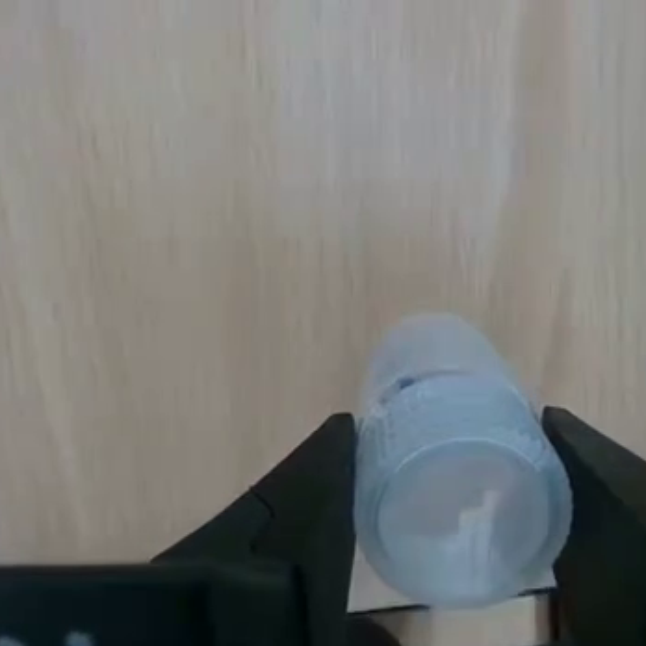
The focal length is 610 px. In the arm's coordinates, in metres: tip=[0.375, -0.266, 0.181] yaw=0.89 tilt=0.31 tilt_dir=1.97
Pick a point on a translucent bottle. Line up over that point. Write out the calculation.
Translucent bottle: at (463, 503)
Going straight down, the gripper lands at: (433, 439)
Gap right in the image ≈ -0.006 m (measured in the arm's xy plane; from this camera angle, the point appears right of the landing spot)
Gap up in the image ≈ 0.001 m
Image right, in the arm's axes = (cos(yaw), sin(yaw)) = (cos(0.89), sin(0.89)) = (0.629, 0.777)
Image up, in the arm's axes = (-sin(yaw), cos(yaw)) = (-0.777, 0.629)
Move = gap right × image right + gap up × image up = -0.006 × (0.629, 0.777) + 0.001 × (-0.777, 0.629) = (-0.005, -0.004) m
Goal = tip + move = (0.375, -0.266) + (-0.005, -0.004) = (0.370, -0.270) m
Distance to move = √((-0.005)² + (-0.004)²) = 0.006 m
Already lined up (within 0.02 m)? 0.006 < 0.02, so yes
